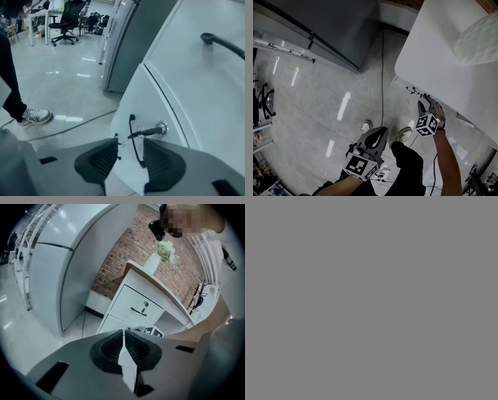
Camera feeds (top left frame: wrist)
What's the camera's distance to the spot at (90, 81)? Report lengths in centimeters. 72 centimeters
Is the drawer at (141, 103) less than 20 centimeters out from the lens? yep
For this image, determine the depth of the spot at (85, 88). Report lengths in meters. 0.65 meters
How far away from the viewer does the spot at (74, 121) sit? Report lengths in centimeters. 44 centimeters
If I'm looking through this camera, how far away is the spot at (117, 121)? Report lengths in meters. 0.32 meters
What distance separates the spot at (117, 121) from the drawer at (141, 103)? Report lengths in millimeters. 196 millimeters
